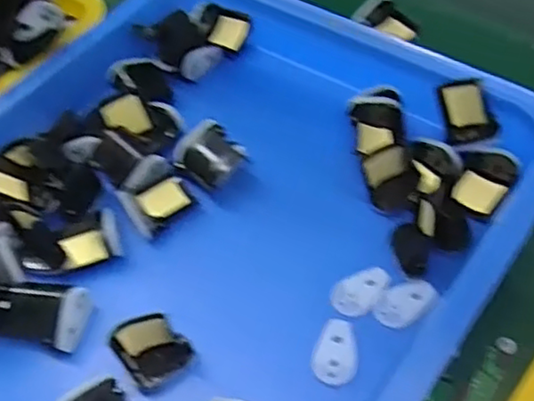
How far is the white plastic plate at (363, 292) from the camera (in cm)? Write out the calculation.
Opposite edges: (381, 268), (338, 312)
Physical size ≈ 3.5 cm
Size in pixels = √((381 - 338)² + (312 - 268)²) = 62 px
Focal length ≈ 640 px
Distance from the camera = focal length × physical size / size in pixels = 640 × 3.5 / 62 = 36.1 cm
